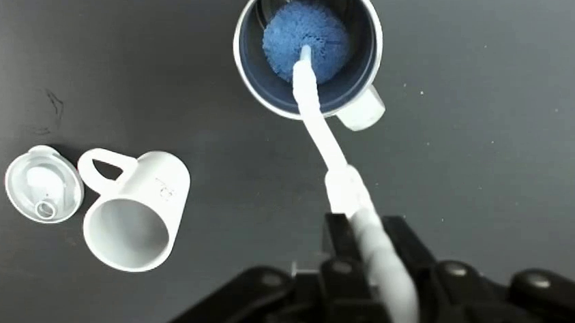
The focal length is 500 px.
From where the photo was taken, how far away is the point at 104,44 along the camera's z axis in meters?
0.52

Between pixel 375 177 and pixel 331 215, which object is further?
pixel 375 177

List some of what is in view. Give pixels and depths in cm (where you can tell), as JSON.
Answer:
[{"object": "bench", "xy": [520, 148], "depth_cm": 55.8}, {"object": "white mug", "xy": [168, 200], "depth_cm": 48.1}, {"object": "clear lid", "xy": [43, 182]}, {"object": "brush", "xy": [343, 186]}]

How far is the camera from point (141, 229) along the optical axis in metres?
0.52

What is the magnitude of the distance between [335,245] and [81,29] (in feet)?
1.50

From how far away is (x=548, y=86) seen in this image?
1.734ft

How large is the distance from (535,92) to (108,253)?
46.3cm

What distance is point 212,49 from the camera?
0.52 metres

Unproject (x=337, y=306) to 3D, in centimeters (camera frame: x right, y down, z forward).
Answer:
(1.0, 3.0, 10.2)

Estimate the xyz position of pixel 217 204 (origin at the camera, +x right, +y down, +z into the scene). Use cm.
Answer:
(-8.4, 5.2, 59.3)

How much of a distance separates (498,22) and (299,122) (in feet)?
0.72

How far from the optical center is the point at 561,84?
528mm

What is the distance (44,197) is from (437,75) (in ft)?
1.50

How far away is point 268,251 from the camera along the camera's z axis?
620 mm

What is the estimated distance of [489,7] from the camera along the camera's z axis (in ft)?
1.63

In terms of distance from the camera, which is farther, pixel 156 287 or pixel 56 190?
pixel 156 287

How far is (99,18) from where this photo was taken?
1.663 ft
